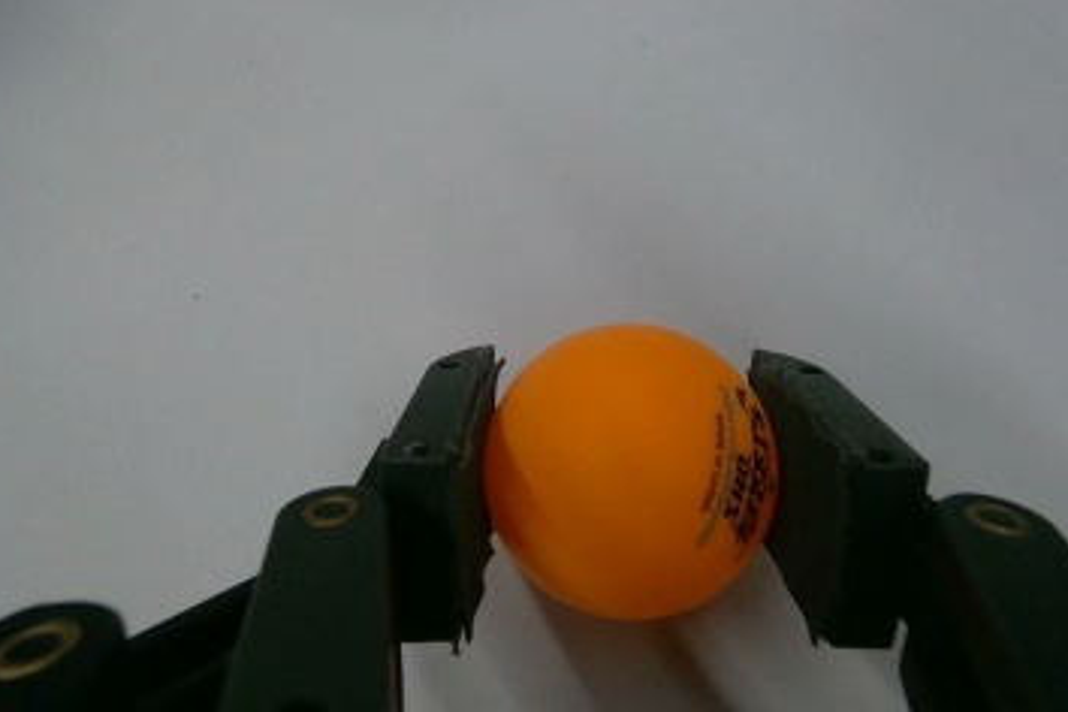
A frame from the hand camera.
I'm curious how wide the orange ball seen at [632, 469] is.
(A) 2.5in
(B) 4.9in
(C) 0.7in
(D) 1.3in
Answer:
D
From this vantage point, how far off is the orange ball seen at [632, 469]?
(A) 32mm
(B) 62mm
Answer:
B
